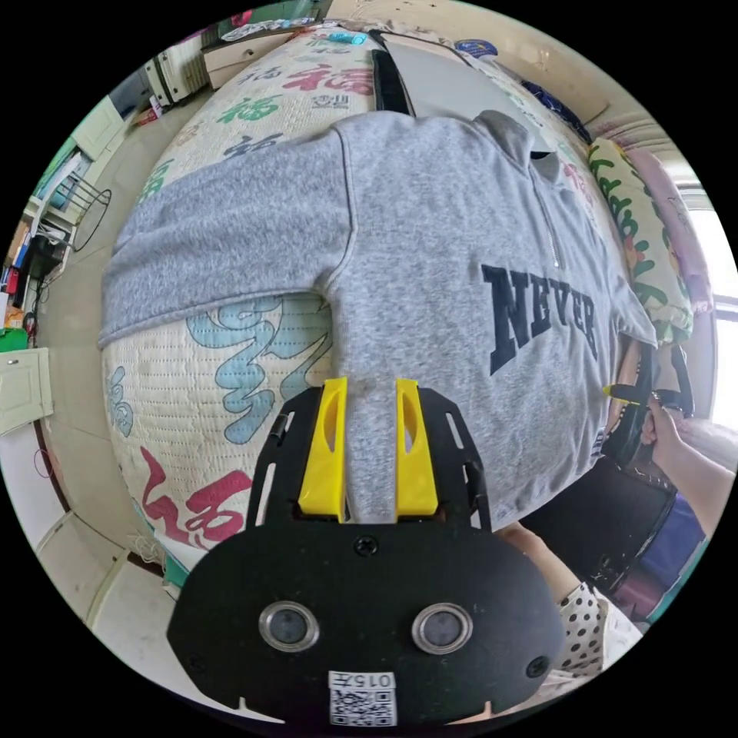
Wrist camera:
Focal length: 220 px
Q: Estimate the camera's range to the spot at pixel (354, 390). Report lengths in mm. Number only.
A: 219
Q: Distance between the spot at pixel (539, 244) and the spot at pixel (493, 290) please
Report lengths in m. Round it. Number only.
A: 0.18
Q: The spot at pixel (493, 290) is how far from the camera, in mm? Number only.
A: 248
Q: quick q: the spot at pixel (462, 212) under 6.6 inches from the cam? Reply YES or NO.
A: NO.
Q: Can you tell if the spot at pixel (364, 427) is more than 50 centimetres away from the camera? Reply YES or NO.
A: NO.
